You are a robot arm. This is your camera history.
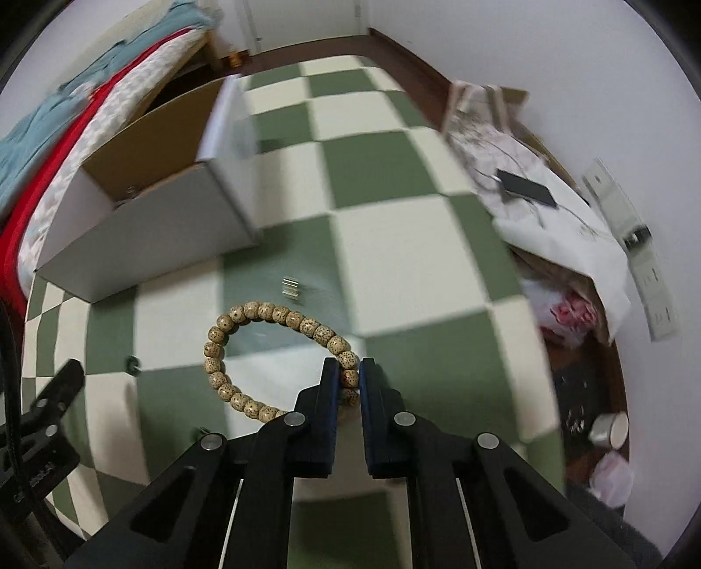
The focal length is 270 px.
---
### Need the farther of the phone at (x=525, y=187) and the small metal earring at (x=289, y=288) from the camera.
phone

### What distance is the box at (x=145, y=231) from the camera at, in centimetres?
11.5

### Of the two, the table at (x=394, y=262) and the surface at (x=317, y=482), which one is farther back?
table at (x=394, y=262)

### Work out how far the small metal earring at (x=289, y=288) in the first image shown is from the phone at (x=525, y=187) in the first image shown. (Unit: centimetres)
56.3

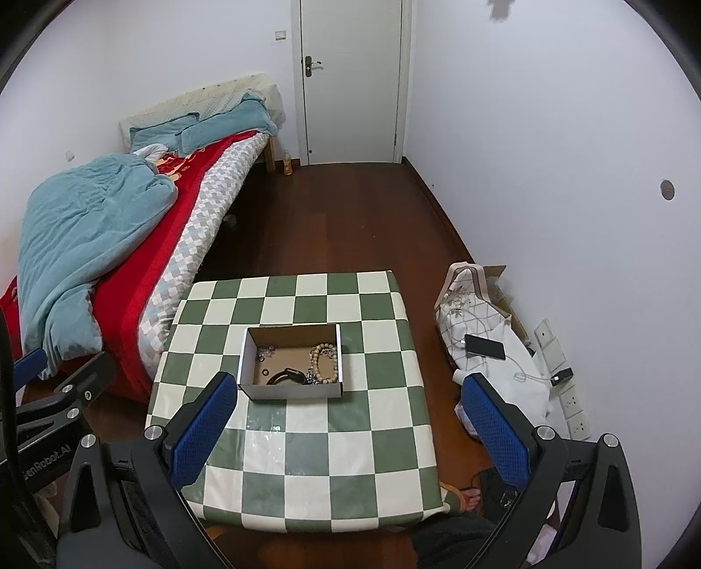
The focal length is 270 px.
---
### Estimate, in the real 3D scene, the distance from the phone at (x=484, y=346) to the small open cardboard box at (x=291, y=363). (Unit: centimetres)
63.3

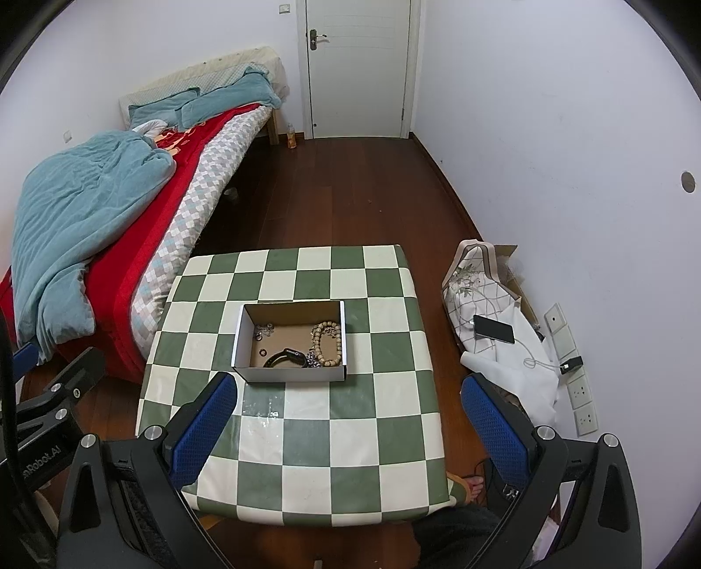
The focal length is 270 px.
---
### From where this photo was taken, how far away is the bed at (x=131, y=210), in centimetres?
62.4

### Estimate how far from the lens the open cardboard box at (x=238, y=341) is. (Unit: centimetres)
41.3

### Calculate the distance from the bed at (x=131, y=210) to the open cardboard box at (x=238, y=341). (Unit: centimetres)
66.0

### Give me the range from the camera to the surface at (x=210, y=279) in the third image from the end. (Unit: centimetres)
15.3

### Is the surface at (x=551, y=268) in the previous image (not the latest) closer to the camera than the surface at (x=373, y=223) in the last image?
Yes

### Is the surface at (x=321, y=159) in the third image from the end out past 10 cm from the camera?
Yes

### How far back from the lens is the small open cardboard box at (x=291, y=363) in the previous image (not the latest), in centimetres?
51.8

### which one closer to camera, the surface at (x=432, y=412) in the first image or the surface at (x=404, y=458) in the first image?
surface at (x=404, y=458) in the first image

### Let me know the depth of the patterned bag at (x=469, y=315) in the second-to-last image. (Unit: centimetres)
89.5

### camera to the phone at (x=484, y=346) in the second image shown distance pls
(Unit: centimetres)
80.6

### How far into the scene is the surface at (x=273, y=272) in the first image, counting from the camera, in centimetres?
15.1

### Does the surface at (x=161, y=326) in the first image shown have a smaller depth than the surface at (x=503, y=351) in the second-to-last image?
Yes

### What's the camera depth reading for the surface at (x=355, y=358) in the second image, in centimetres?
53.0

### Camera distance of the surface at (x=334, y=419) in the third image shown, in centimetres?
40.6

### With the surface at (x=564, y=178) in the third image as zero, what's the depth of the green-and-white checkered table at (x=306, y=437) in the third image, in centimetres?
-19.8

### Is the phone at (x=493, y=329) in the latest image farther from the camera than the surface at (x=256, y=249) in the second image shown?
No

